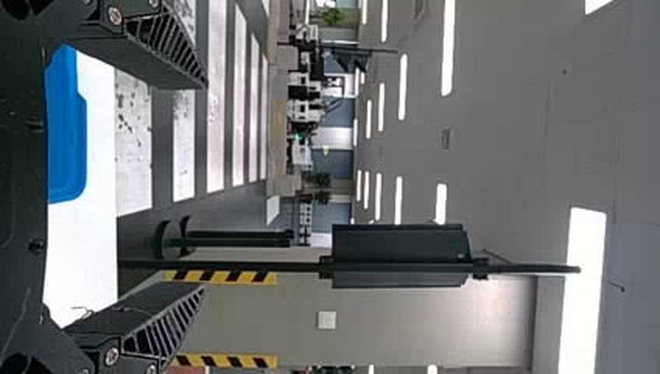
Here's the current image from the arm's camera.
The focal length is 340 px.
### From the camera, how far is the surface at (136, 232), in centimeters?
202.3 cm from the camera.

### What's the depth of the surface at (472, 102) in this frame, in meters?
Roughly 3.664 m.

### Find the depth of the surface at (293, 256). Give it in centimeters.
Depth: 278.1 cm.

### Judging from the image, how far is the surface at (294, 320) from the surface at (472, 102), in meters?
Somewhere around 2.890 m.

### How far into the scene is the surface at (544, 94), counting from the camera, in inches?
It's 96.5 in away.

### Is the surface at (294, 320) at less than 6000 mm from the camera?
yes

